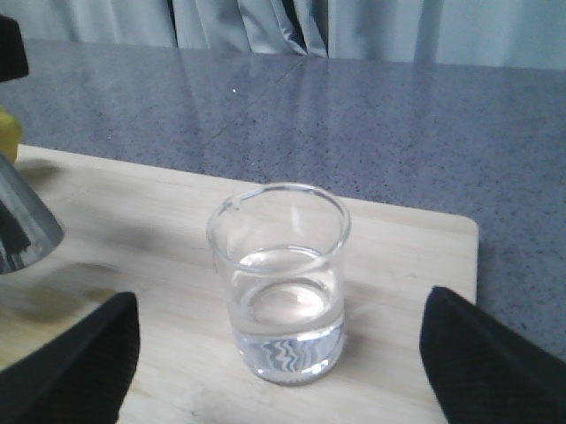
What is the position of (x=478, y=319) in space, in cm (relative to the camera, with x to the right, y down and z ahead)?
(4.1, 2.5, 9.4)

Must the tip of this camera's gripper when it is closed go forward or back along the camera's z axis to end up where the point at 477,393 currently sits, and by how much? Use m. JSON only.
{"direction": "back", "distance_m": 0.028}

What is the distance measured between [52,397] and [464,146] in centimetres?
33.5

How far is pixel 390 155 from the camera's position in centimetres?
33.8

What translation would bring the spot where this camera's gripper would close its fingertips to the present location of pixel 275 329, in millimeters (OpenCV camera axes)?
(-5, 13, 37)

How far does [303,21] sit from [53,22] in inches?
17.10

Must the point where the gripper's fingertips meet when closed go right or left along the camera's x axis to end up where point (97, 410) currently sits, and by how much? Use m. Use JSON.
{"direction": "left", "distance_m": 0.039}

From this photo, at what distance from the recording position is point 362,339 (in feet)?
0.575

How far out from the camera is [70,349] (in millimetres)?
83

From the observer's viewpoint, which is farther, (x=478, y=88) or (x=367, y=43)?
(x=367, y=43)

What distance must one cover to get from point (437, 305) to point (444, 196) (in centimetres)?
19.7

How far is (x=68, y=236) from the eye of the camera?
246 mm

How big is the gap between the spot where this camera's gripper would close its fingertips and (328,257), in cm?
3.5

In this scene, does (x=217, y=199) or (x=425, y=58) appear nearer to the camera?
(x=217, y=199)

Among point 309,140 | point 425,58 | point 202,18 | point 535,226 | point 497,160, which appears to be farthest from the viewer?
point 202,18

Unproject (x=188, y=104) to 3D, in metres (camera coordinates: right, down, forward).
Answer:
(-0.101, -0.102, 0.449)

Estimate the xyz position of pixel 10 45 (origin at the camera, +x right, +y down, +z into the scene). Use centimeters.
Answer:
(-10.1, -5.8, 16.0)

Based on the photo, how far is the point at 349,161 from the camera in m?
0.335

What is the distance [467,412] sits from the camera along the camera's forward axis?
9.3 cm

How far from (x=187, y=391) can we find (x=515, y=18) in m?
0.492

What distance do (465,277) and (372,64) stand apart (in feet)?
1.243

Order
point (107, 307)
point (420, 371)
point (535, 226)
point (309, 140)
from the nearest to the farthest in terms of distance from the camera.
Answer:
point (107, 307)
point (420, 371)
point (535, 226)
point (309, 140)

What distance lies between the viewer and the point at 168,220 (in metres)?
0.253

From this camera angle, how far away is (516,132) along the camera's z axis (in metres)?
0.358

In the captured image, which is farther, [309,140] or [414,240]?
[309,140]

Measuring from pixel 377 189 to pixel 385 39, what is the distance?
306mm

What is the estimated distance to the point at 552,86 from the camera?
43.5cm
